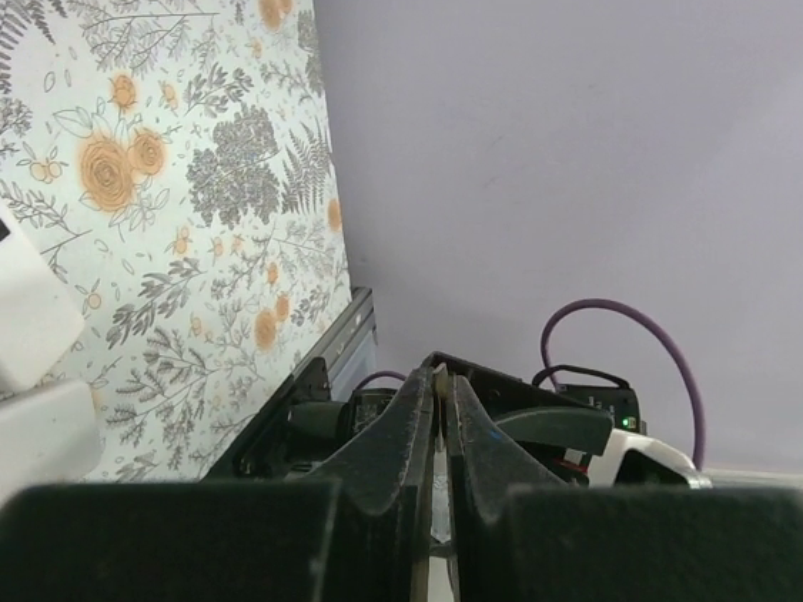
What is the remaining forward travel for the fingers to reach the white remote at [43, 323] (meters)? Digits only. 0.09
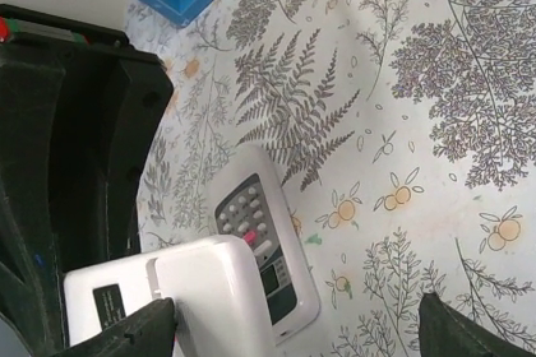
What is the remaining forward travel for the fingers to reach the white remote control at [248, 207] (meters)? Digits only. 0.14
